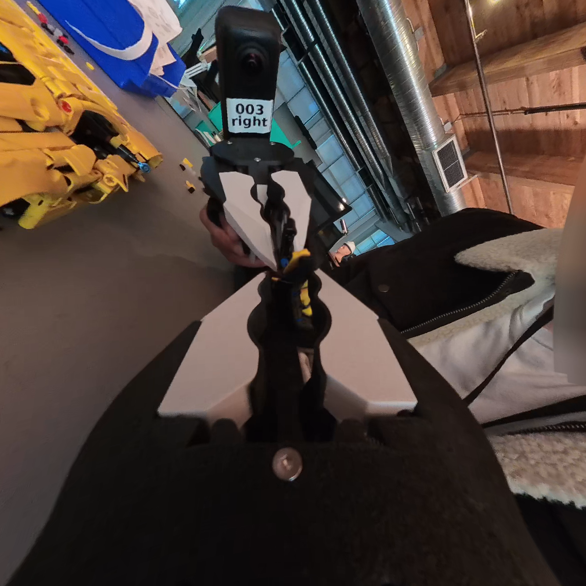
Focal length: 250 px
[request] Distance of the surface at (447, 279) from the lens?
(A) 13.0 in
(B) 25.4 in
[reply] (A) 13.0 in
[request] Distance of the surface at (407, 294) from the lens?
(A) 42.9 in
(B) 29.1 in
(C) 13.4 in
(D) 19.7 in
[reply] (C) 13.4 in
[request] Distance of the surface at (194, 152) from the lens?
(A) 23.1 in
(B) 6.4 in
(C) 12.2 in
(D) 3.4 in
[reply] (A) 23.1 in
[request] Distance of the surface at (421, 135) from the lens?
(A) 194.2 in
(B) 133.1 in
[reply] (B) 133.1 in
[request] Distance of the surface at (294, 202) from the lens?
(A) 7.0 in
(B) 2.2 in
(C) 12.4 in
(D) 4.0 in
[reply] (A) 7.0 in
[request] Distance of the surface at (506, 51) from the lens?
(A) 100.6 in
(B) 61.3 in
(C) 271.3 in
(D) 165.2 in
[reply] (A) 100.6 in
